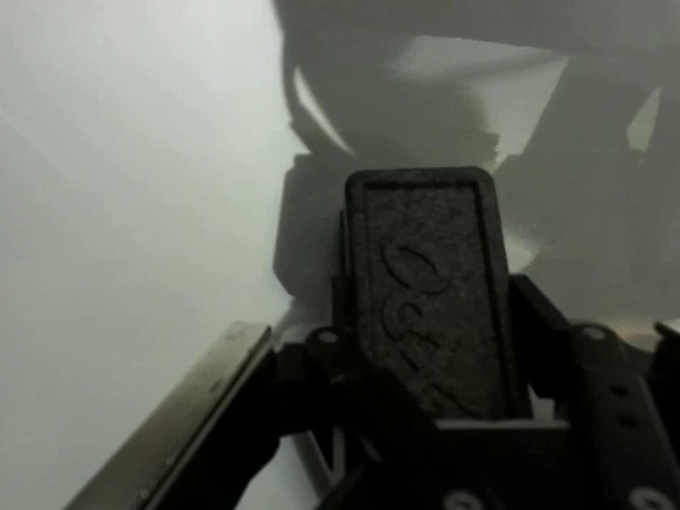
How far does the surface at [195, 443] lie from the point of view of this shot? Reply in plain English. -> Looks like 3.5 in.
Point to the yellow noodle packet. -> The camera can't see the yellow noodle packet from here.
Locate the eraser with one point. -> [426, 234]
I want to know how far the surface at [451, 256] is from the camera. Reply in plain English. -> Estimated at 5.9 in.
